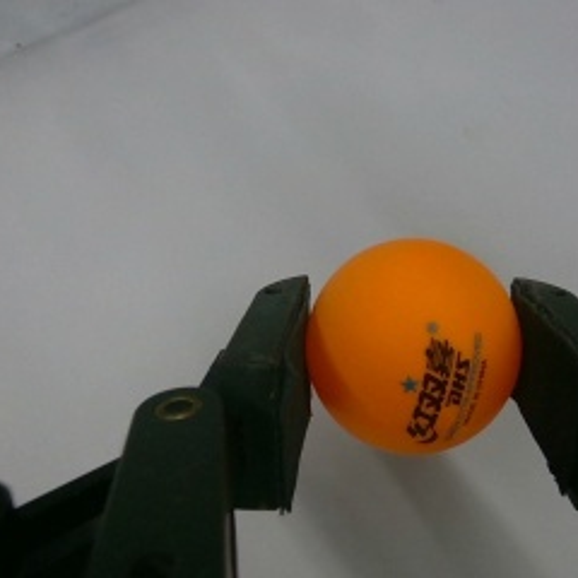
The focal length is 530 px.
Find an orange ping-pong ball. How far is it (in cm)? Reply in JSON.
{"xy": [413, 345], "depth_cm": 6.8}
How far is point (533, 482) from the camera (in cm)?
13.9
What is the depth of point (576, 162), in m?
0.179
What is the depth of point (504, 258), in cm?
16.3
